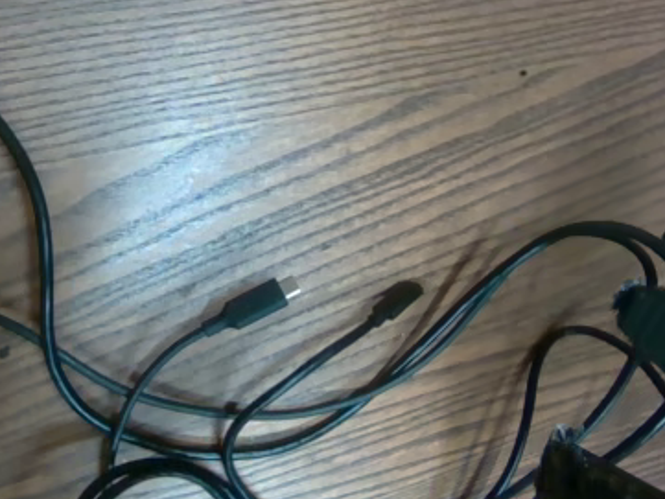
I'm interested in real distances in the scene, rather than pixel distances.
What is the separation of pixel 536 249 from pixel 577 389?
0.08m

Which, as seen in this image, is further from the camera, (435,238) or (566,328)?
(566,328)

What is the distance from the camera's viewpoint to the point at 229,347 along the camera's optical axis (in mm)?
253

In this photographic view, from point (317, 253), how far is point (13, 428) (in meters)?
0.14

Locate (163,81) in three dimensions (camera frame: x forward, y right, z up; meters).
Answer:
(0.239, -0.070, 0.069)

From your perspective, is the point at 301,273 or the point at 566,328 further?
the point at 566,328

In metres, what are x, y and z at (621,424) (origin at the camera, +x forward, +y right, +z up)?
(0.335, 0.150, -0.092)

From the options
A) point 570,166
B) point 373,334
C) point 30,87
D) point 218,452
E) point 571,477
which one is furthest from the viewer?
point 570,166

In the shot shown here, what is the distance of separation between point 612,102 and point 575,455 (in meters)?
0.28

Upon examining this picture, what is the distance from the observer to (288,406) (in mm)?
264

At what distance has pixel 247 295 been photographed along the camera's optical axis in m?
0.25

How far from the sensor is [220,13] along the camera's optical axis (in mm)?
247

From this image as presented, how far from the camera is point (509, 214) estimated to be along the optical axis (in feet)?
1.00

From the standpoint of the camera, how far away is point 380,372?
11.04 inches

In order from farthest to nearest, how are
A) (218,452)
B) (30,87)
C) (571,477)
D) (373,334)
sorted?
(373,334) > (218,452) > (30,87) > (571,477)

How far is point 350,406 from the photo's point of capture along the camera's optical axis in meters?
0.27

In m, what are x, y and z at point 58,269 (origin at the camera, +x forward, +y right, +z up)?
(0.225, -0.109, -0.008)

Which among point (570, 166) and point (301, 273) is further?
point (570, 166)

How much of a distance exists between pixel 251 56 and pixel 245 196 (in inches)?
2.34

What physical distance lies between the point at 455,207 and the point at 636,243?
0.358 feet

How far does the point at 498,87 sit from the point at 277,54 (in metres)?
0.11

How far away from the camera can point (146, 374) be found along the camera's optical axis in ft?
0.78

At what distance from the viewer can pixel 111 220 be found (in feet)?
0.76
